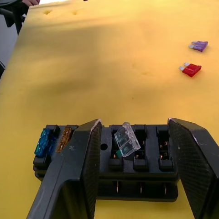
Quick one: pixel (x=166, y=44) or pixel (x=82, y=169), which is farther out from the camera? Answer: pixel (x=166, y=44)
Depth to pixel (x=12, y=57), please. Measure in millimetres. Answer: ~253 mm
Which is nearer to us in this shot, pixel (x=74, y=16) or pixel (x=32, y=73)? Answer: pixel (x=32, y=73)
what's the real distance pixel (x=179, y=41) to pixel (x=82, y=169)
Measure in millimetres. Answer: ~222 mm
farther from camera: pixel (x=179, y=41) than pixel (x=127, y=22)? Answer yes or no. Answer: no
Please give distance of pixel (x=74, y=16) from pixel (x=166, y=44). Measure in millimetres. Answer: ~175 mm
